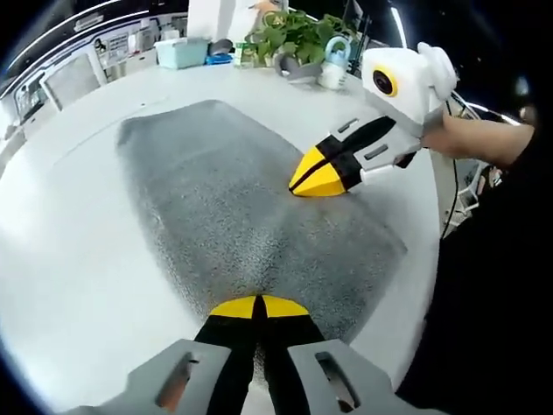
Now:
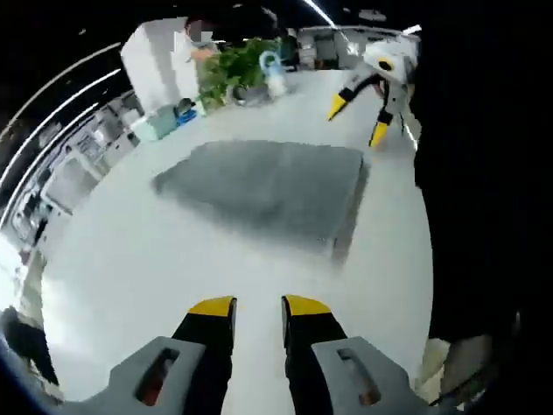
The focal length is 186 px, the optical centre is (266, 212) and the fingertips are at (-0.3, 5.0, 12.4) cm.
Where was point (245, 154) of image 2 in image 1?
[245, 139]
